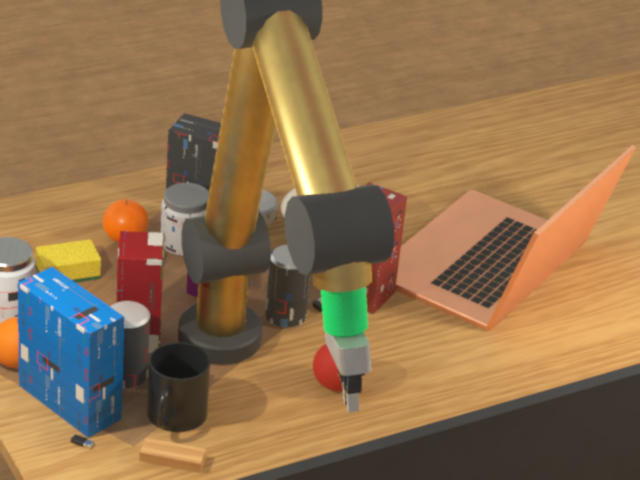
- Find the distance between the box at pixel (142, 275) and the camera. Answer in feet.
- Estimated at 9.2 ft.
- What distance is there between the can at pixel (286, 291) and the spot at pixel (198, 280)? Answer in feet.
- Straight line: 0.6 ft.
- I want the depth gap: how far behind the spot at pixel (193, 138) is the spot at pixel (376, 46)? Answer in feet.
- Approximately 6.4 ft.
- Find the depth of the can at pixel (286, 291). Answer in feet.
- Somewhere near 9.6 ft.
